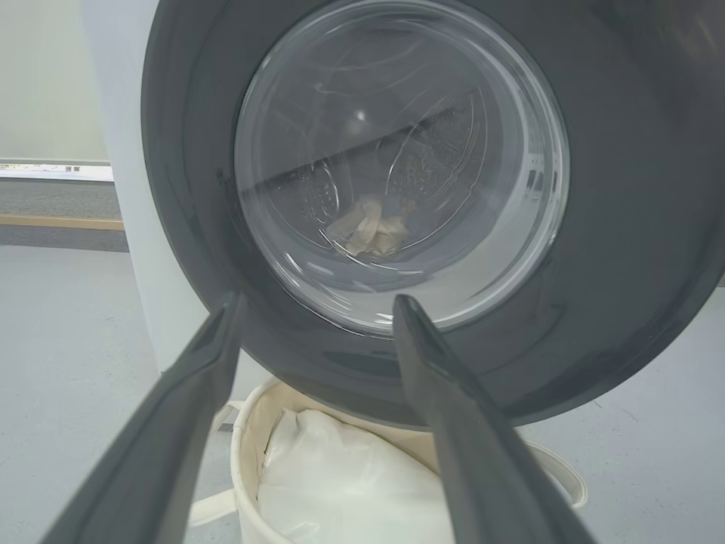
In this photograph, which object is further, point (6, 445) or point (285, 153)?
point (6, 445)

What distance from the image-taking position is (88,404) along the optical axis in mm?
722

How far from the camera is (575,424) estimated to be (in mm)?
764

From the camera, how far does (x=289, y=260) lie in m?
0.491

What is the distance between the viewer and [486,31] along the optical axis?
1.168 feet

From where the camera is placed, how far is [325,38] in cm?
36.0

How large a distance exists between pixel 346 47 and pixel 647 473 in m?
0.839

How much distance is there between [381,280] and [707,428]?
0.765m

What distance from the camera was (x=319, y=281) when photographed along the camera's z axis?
1.641 feet

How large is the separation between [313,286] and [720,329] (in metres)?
1.177

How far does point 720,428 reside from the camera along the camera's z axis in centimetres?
77.6

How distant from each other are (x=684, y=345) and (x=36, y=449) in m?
1.464

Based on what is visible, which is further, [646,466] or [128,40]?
[646,466]

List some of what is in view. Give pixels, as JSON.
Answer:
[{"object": "door glass", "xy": [368, 227]}]

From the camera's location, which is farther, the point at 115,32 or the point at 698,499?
the point at 698,499

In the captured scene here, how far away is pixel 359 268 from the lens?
0.532m

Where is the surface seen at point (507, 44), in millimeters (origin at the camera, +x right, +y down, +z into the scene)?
(143, -224, 372)

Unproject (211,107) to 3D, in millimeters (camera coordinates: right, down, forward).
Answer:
(-156, -170, 369)
